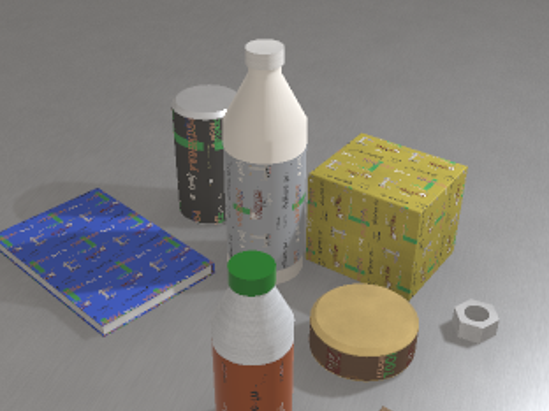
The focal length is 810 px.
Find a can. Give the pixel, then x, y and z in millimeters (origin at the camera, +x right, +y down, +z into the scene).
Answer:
[201,151], at (-67, -49, 745)

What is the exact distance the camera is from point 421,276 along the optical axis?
704 mm

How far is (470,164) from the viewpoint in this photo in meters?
0.895

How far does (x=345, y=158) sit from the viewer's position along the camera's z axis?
71.8 centimetres

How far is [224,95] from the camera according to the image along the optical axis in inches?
29.77

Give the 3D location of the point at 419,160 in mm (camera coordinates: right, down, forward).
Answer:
(127, -39, 716)

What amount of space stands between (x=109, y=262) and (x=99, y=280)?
0.026 meters

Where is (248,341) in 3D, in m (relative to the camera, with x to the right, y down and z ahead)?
(-0.016, 0.085, 0.501)

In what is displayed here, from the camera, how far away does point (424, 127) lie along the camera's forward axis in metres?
0.966

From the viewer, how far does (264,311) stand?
0.500 meters

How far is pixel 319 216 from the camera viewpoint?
71.4 centimetres

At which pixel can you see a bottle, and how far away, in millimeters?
(266,162), 648 millimeters

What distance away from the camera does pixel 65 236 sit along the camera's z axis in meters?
0.757

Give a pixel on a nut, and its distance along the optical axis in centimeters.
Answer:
(475,320), 67.8 centimeters
